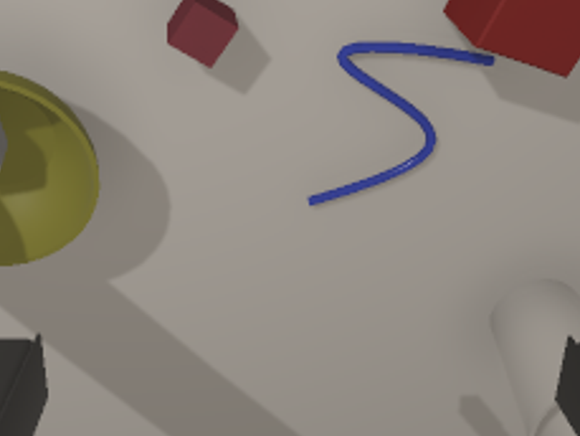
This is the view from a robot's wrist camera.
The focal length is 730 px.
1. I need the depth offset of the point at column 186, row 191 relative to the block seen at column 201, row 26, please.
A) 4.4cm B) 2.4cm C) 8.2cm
C
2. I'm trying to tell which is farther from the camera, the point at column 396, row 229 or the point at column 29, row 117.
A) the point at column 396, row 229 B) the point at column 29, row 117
A
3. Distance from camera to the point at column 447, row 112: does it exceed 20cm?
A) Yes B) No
A
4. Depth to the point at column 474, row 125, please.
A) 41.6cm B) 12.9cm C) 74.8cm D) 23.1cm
A
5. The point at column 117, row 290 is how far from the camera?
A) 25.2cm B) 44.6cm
B
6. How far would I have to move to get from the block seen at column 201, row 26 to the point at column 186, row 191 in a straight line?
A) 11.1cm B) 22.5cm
A
